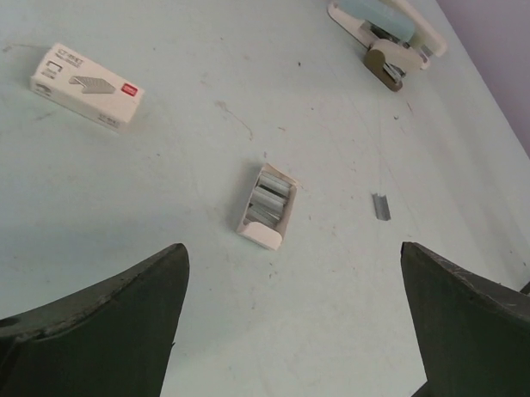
- Is my hand nearer to the small white labelled box at (71, 81) or to the stapler at (385, 25)? Answer in a sentence.
- Pretty sure it's the small white labelled box.
